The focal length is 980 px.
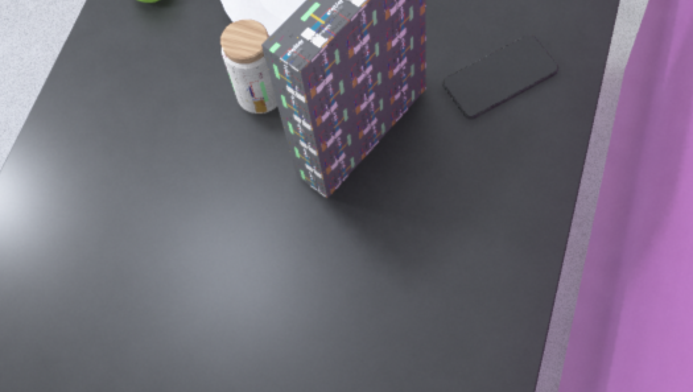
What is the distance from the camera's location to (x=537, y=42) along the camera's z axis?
130.3cm

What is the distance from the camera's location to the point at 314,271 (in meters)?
1.200

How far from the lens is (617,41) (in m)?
2.235

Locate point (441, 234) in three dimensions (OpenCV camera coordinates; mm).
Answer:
(117, 47, 1208)

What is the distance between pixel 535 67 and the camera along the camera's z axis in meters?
1.288

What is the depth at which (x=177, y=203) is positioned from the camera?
1.251m

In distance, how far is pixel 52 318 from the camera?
1.198 meters

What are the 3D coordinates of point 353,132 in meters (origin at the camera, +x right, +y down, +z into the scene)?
(0.008, -0.076, 1.175)

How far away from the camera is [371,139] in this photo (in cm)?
124.0

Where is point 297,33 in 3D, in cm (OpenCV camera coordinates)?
(-4.9, -16.4, 98.0)

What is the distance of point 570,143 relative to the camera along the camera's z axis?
1.247 meters

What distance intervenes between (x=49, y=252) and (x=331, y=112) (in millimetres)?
421

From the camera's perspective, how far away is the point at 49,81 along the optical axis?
4.404 ft
